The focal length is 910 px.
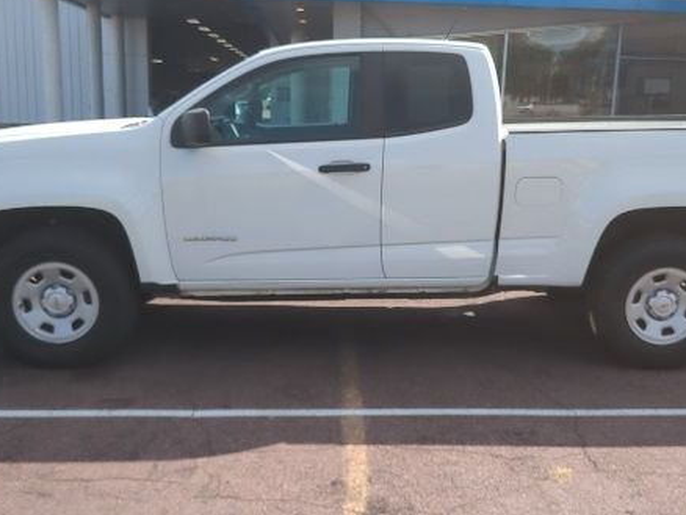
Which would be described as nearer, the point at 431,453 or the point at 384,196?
the point at 431,453

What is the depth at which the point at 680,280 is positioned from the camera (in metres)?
5.80

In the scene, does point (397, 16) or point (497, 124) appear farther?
point (397, 16)

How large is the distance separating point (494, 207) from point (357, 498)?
225 centimetres

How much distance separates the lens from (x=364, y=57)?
225 inches

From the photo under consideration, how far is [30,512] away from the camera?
12.9 ft

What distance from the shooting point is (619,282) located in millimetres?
5725

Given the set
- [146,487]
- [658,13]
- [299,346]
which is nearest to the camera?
[146,487]

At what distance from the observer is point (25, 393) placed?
5395 millimetres

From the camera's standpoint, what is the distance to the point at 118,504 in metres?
4.01

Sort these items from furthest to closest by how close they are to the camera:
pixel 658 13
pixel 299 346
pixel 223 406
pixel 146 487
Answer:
pixel 658 13, pixel 299 346, pixel 223 406, pixel 146 487

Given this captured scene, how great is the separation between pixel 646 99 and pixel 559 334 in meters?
11.3

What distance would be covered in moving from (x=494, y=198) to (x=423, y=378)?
3.99 feet

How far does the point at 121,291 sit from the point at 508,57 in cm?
1254

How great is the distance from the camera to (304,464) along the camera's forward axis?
443cm

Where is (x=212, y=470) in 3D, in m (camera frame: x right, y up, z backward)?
(-0.63, -1.02, -4.36)

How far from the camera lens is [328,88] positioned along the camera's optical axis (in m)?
5.71

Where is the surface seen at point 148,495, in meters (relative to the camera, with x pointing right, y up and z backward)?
(-0.88, -1.07, -4.10)

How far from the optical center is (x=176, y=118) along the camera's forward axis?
5.54 m

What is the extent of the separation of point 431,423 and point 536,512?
3.55ft

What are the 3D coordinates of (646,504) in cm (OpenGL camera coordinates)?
(137, -112, -402)

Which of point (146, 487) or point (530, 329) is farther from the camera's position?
point (530, 329)

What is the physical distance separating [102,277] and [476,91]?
8.50 ft
